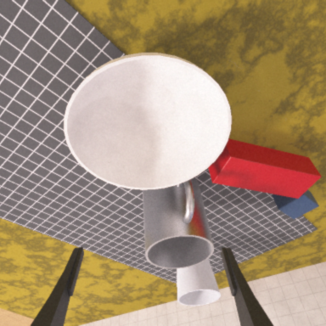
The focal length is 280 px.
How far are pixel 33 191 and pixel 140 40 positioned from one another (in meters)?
0.28

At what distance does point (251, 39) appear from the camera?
0.950ft

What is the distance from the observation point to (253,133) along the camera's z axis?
0.38 m

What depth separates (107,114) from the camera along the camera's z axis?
0.33 m

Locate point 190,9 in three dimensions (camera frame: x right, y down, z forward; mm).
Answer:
(26, -146, 264)

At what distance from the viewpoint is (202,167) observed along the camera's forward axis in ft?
1.09

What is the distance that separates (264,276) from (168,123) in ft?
1.87

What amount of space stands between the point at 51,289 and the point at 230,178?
55.9 cm

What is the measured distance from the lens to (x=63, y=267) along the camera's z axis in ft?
1.98

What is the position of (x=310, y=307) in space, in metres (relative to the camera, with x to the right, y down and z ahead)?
(0.358, 0.349, 0.684)

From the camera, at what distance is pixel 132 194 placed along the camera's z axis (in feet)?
1.46

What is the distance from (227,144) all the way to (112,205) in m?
0.21

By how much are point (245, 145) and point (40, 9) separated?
0.28m

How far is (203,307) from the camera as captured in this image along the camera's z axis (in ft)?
2.60

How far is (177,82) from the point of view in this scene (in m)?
0.31

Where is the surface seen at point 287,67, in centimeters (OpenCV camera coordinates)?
(14.0, -10.7, 31.6)

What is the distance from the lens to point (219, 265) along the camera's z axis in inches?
25.65

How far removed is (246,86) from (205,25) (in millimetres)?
89
